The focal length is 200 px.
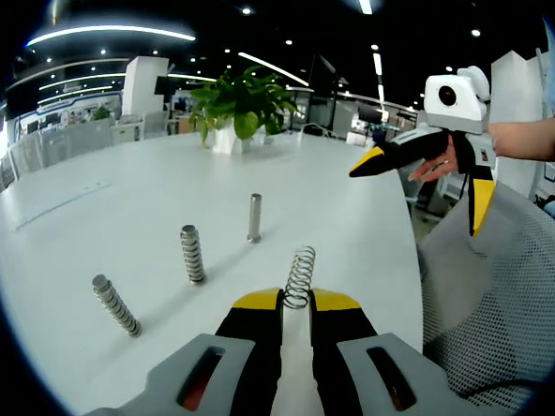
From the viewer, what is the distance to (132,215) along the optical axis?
242 millimetres

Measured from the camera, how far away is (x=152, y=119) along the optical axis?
2303 millimetres

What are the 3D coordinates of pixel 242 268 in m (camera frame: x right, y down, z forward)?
(-0.036, 0.061, 0.193)

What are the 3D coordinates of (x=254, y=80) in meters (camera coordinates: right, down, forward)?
(-0.074, -0.378, 0.499)

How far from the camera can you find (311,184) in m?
0.448

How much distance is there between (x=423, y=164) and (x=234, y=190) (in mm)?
313

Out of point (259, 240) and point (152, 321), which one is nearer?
point (152, 321)

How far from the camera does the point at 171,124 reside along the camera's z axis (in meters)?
3.032

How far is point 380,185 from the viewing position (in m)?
0.531

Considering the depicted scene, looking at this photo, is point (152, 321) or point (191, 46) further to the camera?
point (191, 46)

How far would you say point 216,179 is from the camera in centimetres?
40.7

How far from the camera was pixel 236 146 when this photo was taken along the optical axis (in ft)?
2.059

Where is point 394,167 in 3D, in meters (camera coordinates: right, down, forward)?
(0.133, -0.047, 0.196)

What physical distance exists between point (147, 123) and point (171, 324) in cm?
311.0

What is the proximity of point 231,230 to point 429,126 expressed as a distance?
0.283 meters

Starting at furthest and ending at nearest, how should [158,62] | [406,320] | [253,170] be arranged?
[158,62], [253,170], [406,320]

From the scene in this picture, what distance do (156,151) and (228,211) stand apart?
1.783ft

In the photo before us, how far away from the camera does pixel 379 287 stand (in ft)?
0.587

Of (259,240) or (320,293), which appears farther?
(259,240)

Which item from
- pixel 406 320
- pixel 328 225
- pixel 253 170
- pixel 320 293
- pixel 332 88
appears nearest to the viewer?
pixel 320 293

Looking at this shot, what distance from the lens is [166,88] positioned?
2739mm

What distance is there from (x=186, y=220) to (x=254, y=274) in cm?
13.3

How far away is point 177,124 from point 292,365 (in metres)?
4.327
